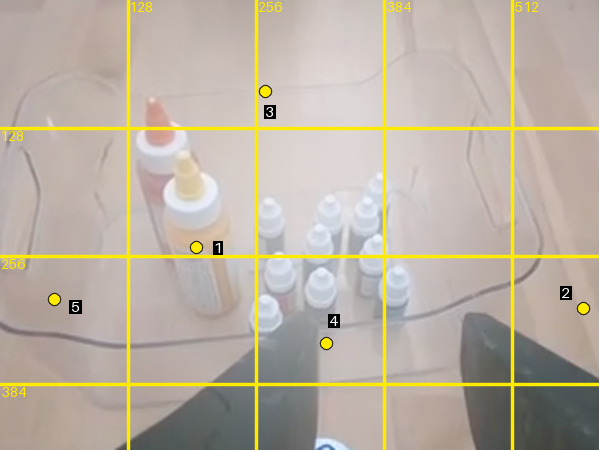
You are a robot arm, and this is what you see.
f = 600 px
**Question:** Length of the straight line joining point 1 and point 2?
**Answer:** About 0.248 m, straight-line.

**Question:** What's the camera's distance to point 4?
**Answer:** 0.360 m.

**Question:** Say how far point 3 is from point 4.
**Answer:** Estimated: 0.240 m.

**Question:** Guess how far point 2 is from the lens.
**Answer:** It's roughly 0.377 m from the lens.

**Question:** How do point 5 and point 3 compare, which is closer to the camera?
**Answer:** Point 5, it seems.

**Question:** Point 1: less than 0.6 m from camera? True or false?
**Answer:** True.

